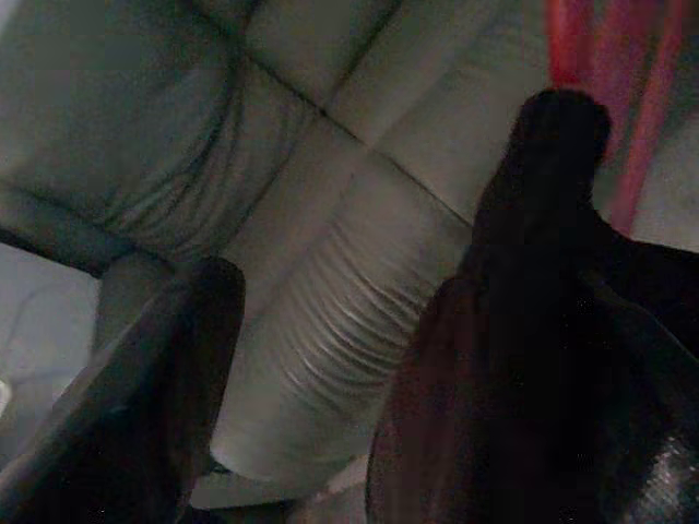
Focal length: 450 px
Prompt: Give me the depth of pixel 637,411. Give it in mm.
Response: ~65 millimeters

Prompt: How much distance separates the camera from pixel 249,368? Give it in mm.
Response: ~697 millimeters

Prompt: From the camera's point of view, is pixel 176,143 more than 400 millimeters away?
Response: yep

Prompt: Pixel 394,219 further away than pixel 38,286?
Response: nope

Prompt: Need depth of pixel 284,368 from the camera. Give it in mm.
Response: ~661 millimeters

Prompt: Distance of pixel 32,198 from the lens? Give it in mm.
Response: ~922 millimeters

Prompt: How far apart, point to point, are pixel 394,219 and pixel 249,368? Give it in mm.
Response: ~328 millimeters

